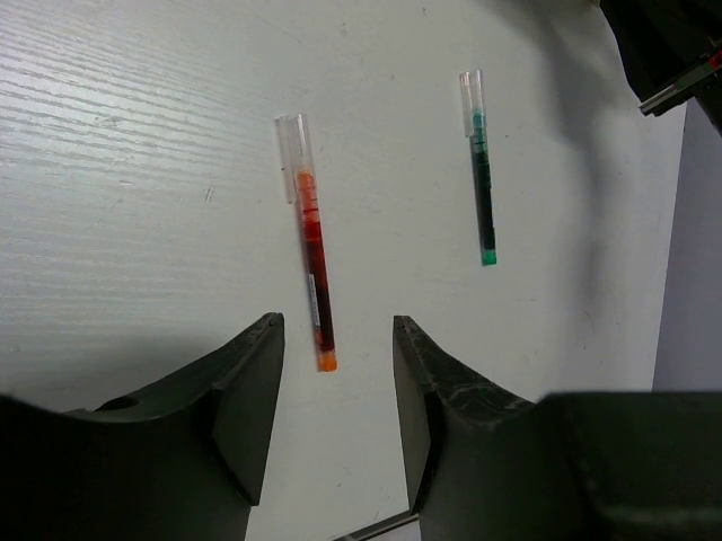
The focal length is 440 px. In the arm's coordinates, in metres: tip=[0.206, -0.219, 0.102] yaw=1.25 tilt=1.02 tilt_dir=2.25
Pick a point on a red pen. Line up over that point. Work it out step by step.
Red pen: pixel (295, 138)
Where the gripper would land: (223, 297)
Offset right in the image ≈ 0.037 m
Offset up in the image ≈ 0.080 m
Image right, in the arm's axes = (cos(yaw), sin(yaw)) = (cos(1.25), sin(1.25)) = (0.315, 0.949)
Image up, in the arm's axes = (-sin(yaw), cos(yaw)) = (-0.949, 0.315)
Move = offset right × image right + offset up × image up = 0.037 × (0.315, 0.949) + 0.080 × (-0.949, 0.315) = (-0.064, 0.060) m
New position = tip + move = (0.206, -0.219) + (-0.064, 0.060) = (0.142, -0.159) m
Distance to move = √((-0.064)² + 0.060²) = 0.088 m
Lined up already (within 0.02 m)? 0.088 ≥ 0.02, so no
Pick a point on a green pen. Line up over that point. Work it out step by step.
Green pen: pixel (472, 95)
Where the gripper would land: (223, 297)
Offset right in the image ≈ 0.183 m
Offset up in the image ≈ 0.130 m
Image right, in the arm's axes = (cos(yaw), sin(yaw)) = (cos(1.25), sin(1.25)) = (0.315, 0.949)
Image up, in the arm's axes = (-sin(yaw), cos(yaw)) = (-0.949, 0.315)
Move = offset right × image right + offset up × image up = 0.183 × (0.315, 0.949) + 0.130 × (-0.949, 0.315) = (-0.066, 0.215) m
New position = tip + move = (0.206, -0.219) + (-0.066, 0.215) = (0.140, -0.004) m
Distance to move = √((-0.066)² + 0.215²) = 0.225 m
Lined up already (within 0.02 m)? 0.225 ≥ 0.02, so no
